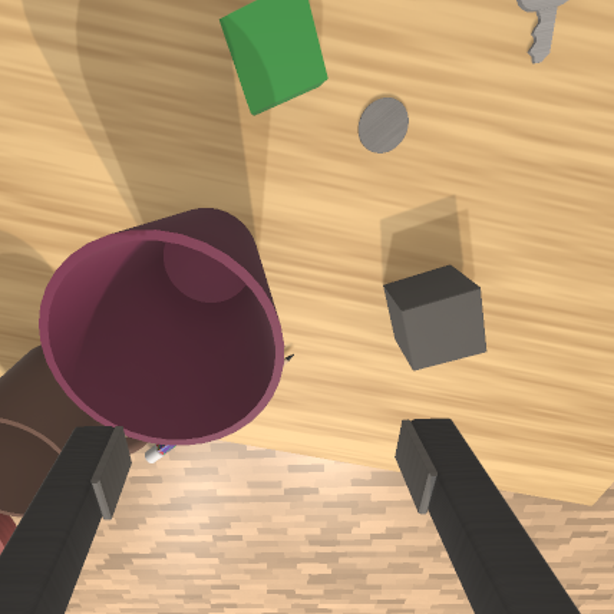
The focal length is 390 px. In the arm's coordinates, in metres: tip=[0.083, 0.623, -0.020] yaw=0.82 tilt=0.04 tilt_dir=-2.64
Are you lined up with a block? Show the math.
Block: pixel (274, 50)
Going straight down, the gripper lands at: (266, 312)
Gap right in the image ≈ 0.003 m
Gap up in the image ≈ 0.089 m
Image right, in the arm's axes = (cos(yaw), sin(yaw)) = (cos(0.82), sin(0.82)) = (0.682, 0.731)
Image up, in the arm's axes = (-sin(yaw), cos(yaw)) = (-0.731, 0.682)
Move = gap right × image right + gap up × image up = 0.003 × (0.682, 0.731) + 0.089 × (-0.731, 0.682) = (-0.063, 0.063) m
New position = tip + move = (0.083, 0.623) + (-0.063, 0.063) = (0.020, 0.686) m
Distance to move = √((-0.063)² + 0.063²) = 0.089 m
Lined up (within 0.02 m)? 0.089 ≥ 0.02, so no
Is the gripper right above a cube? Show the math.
Cube: pixel (436, 317)
Going straight down, the gripper lands at: (266, 312)
Gap right in the image ≈ 0.084 m
Gap up in the image ≈ -0.023 m
Image right, in the arm's axes = (cos(yaw), sin(yaw)) = (cos(0.82), sin(0.82)) = (0.682, 0.731)
Image up, in the arm's axes = (-sin(yaw), cos(yaw)) = (-0.731, 0.682)
Move = gap right × image right + gap up × image up = 0.084 × (0.682, 0.731) + (-0.023) × (-0.731, 0.682) = (0.074, 0.046) m
New position = tip + move = (0.083, 0.623) + (0.074, 0.046) = (0.157, 0.669) m
Distance to move = √(0.074² + 0.046²) = 0.087 m
Lined up (within 0.02 m)? 0.087 ≥ 0.02, so no
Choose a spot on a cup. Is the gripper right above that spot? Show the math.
Cup: pixel (165, 329)
Going straight down, the gripper lands at: (266, 312)
Gap right in the image ≈ -0.053 m
Gap up in the image ≈ -0.026 m
Image right, in the arm's axes = (cos(yaw), sin(yaw)) = (cos(0.82), sin(0.82)) = (0.682, 0.731)
Image up, in the arm's axes = (-sin(yaw), cos(yaw)) = (-0.731, 0.682)
Move = gap right × image right + gap up × image up = -0.053 × (0.682, 0.731) + (-0.026) × (-0.731, 0.682) = (-0.017, -0.056) m
New position = tip + move = (0.083, 0.623) + (-0.017, -0.056) = (0.066, 0.567) m
Distance to move = √((-0.017)² + (-0.056)²) = 0.059 m
Lined up (within 0.02 m)? 0.059 ≥ 0.02, so no
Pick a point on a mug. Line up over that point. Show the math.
Mug: pixel (5, 451)
Going straight down, the gripper lands at: (266, 312)
Gap right in the image ≈ -0.168 m
Gap up in the image ≈ -0.113 m
Image right, in the arm's axes = (cos(yaw), sin(yaw)) = (cos(0.82), sin(0.82)) = (0.682, 0.731)
Image up, in the arm's axes = (-sin(yaw), cos(yaw)) = (-0.731, 0.682)
Move = gap right × image right + gap up × image up = -0.168 × (0.682, 0.731) + (-0.113) × (-0.731, 0.682) = (-0.032, -0.200) m
New position = tip + move = (0.083, 0.623) + (-0.032, -0.200) = (0.051, 0.423) m
Distance to move = √((-0.032)² + (-0.200)²) = 0.203 m
Lined up already (within 0.02 m)? 0.203 ≥ 0.02, so no
